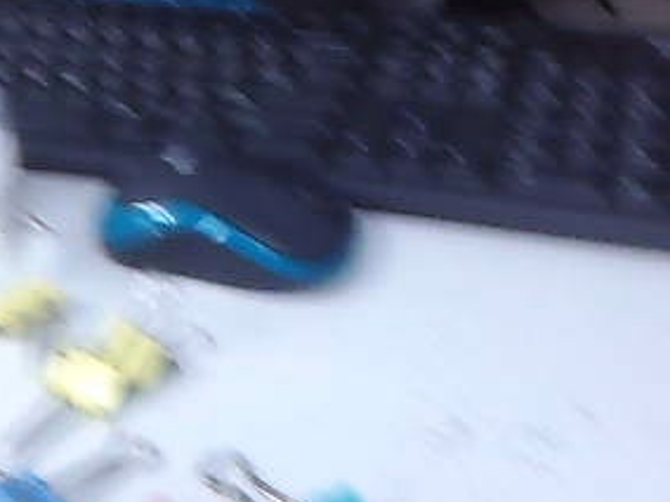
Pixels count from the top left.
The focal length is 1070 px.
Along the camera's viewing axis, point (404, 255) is forty centimetres out.
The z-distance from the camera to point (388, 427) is thirty-three centimetres.
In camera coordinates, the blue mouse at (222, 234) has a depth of thirty-seven centimetres.
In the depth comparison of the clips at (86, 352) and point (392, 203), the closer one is the clips at (86, 352).
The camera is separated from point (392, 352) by thirty-six centimetres.
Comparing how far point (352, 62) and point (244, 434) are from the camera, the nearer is point (244, 434).
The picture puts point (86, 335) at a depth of thirty-six centimetres.
